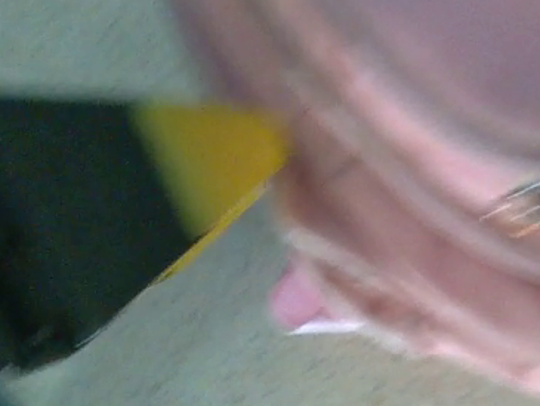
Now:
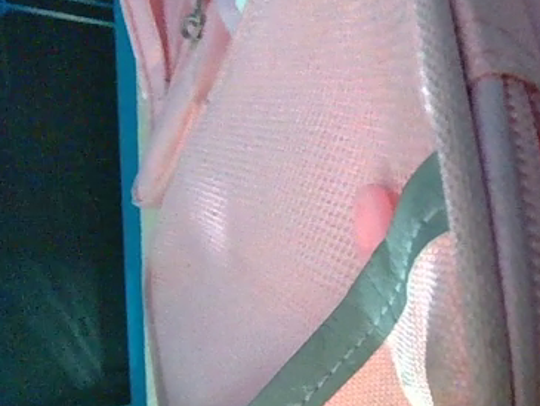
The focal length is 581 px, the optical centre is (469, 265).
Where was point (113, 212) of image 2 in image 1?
out of view
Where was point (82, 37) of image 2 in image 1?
out of view
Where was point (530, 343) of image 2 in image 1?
moved
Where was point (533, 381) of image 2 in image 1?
moved
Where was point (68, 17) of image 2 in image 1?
out of view
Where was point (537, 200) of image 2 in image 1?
moved
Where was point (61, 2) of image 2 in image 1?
out of view
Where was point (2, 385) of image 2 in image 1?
out of view
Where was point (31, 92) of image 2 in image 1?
out of view
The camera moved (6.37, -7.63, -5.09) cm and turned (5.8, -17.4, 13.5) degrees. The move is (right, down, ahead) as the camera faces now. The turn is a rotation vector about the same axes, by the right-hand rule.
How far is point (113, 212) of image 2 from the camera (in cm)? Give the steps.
Match in image 1: out of view, so can't triangulate
Depth by eye ≈ 64.0 cm
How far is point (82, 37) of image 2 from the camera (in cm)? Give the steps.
Match in image 1: out of view, so can't triangulate
Depth by eye ≈ 58.4 cm
